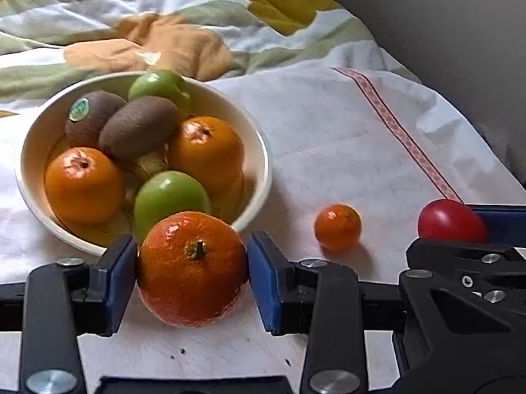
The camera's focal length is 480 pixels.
### In which direction, leftward or rightward from the camera, would a sideways sweep of the small mandarin at pixel [337, 227] bring it into contact with the large mandarin at pixel [193, 267]?
leftward

### If columns are counted from the image's left edge, is the small mandarin at pixel [337, 227]'s column number minus the large mandarin at pixel [193, 267]'s positive or negative?
positive

### Suppose you list the objects from nearest to farthest relative to the camera. Is the large mandarin at pixel [193, 267] listed later than the small mandarin at pixel [337, 227]?
no

### If the two were slid sideways, each keeping its distance from the camera, until they overlapped in the picture, which of the small mandarin at pixel [337, 227] or the large mandarin at pixel [193, 267] would be partly hidden?
the small mandarin

